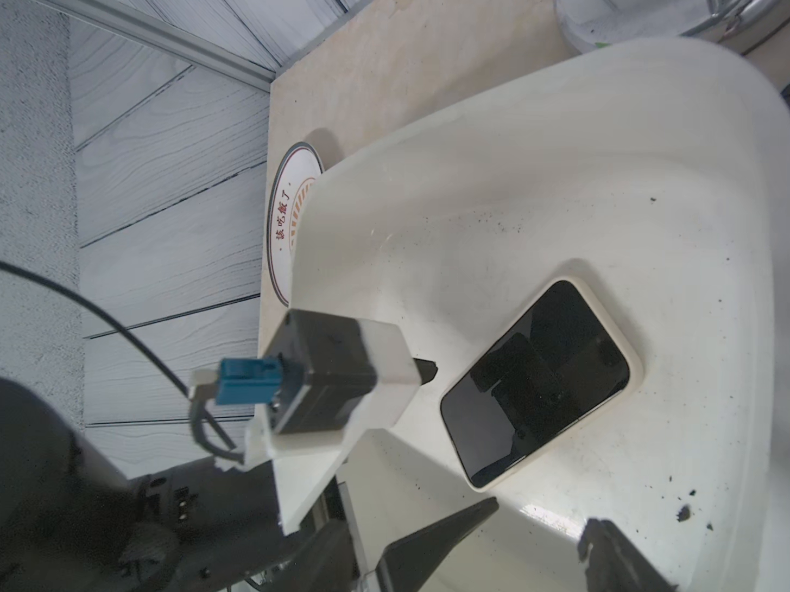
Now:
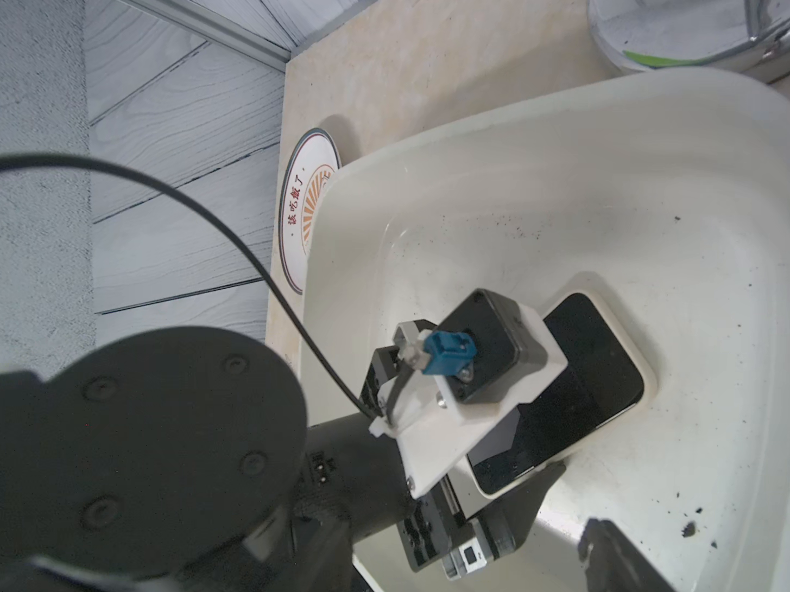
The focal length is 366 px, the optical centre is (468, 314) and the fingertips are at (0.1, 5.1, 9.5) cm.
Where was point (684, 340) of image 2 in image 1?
[668, 320]
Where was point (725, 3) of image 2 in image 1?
[692, 0]
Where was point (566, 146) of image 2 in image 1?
[537, 133]
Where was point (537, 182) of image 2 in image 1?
[515, 175]
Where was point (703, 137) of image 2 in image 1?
[668, 109]
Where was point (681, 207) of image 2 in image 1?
[657, 188]
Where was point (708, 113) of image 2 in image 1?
[668, 82]
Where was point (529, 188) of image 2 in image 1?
[508, 182]
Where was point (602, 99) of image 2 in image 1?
[565, 78]
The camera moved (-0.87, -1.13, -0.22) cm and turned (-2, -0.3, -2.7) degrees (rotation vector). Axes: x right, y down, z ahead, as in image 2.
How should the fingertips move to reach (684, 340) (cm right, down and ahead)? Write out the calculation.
In image 1: (668, 320)
Lens distortion: small
Without the rotation = (668, 320) rotated by (2, 0.3, 2.7) degrees = (670, 317)
Shift in y = 317 - 340 = -23 px
Pixels from centre = 317 - 314 = 3 px
Depth = (focal length × move down - pixels from centre × move ahead) / shift = (366 × (-1.13) - 3 × (-0.22)) / (-23) = (-413.58 - (-0.66)) / (-23) = -412.92 / (-23) = 18.0 cm
Right of the camera = (x - centre x) × depth / focal length = (684 - 468) × 18.0 / 366 = 10.6 cm
Down from the camera = (y - centre y) × depth / focal length = (340 - 314) × 18.0 / 366 = 1.3 cm
Offset = (right, down, depth) - fingertips = (10.6, 1.3, 18.0) - (0.1, 5.1, 9.5) = (10.5, -3.8, 8.5) cm
Between the fingers? no
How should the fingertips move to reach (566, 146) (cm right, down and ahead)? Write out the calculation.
In image 1: (537, 133)
Lens distortion: small
Without the rotation = (537, 133) rotated by (2, 0.3, 2.7) degrees = (549, 120)
Shift in y = 120 - 146 = -26 px
Pixels from centre = 120 - 314 = -194 px
Depth = (focal length × move down - pixels from centre × move ahead) / shift = (366 × (-1.13) - (-194) × (-0.22)) / (-26) = (-413.58 - 42.68) / (-26) = -456.26 / (-26) = 17.5 cm
Right of the camera ≈ 4.7 cm
Down from the camera ≈ -7.5 cm
Offset = (right, down, depth) - fingertips = (4.7, -7.5, 17.5) - (0.1, 5.1, 9.5) = (4.6, -12.6, 8.0) cm
Between the fingers? no
